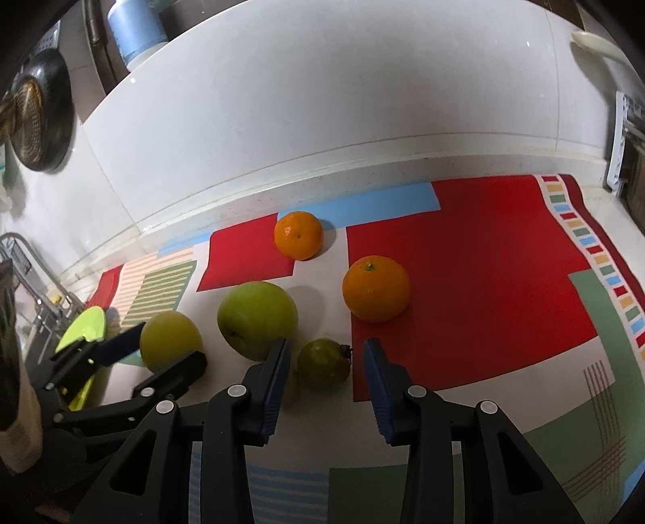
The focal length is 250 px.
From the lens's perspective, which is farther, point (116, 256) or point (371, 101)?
point (116, 256)

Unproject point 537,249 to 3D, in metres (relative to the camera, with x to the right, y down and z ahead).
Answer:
(0.172, -0.022, 0.146)

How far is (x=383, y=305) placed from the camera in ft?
0.447

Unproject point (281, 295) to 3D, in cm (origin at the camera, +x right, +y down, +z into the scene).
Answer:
(-2.5, 1.0, 13.8)

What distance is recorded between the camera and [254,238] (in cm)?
24.4

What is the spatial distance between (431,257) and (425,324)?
57 millimetres

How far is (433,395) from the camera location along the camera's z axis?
6.7cm

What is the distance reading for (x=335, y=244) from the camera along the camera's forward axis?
21.4cm

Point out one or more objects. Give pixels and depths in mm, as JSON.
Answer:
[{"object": "white backsplash", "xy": [322, 120], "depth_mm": 203}, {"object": "green apple", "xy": [258, 318], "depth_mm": 126}]

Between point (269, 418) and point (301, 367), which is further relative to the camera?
point (301, 367)

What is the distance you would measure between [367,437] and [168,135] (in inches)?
12.65

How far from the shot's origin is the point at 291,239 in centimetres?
19.3

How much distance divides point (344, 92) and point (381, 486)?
0.286 metres

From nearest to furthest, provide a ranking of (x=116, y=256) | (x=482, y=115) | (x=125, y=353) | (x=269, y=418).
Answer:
(x=269, y=418) < (x=125, y=353) < (x=482, y=115) < (x=116, y=256)

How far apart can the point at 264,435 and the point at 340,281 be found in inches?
5.23

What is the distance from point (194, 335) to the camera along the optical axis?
0.151 m

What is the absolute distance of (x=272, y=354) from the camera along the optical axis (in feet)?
0.334

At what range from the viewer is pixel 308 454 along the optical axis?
0.106 metres
